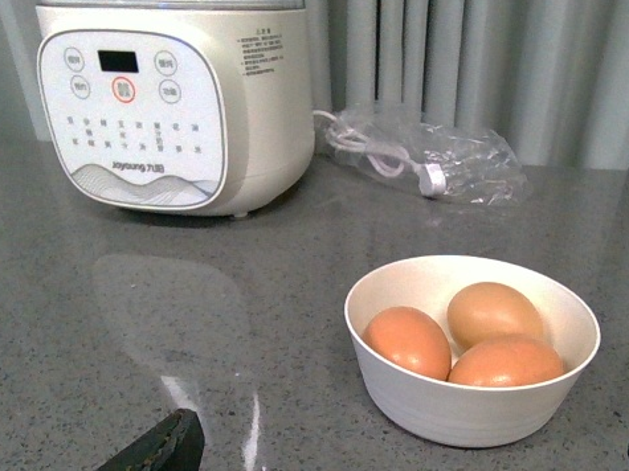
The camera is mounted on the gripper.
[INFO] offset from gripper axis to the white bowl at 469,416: 35 millimeters to the right and 76 millimeters down
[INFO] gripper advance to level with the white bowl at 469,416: 88 millimeters
